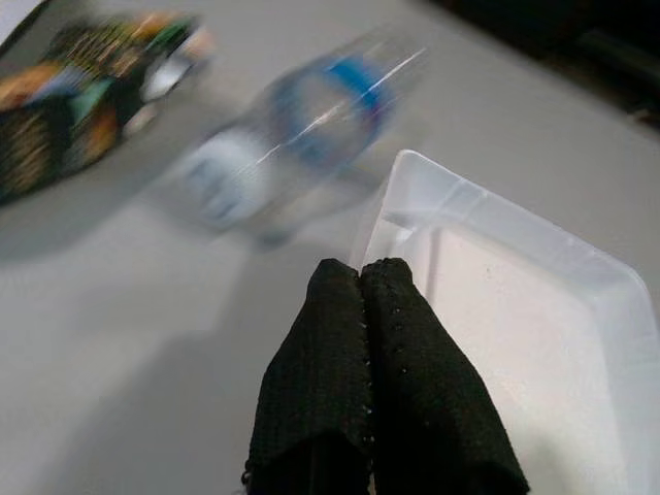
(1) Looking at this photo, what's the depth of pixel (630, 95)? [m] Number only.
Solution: 0.93
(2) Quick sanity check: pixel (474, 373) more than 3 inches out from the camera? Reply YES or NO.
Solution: NO
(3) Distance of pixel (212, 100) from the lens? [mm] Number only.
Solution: 214
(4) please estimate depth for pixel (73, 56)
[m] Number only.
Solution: 0.16
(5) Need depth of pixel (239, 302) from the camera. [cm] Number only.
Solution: 16
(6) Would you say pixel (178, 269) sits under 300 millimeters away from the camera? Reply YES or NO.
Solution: YES
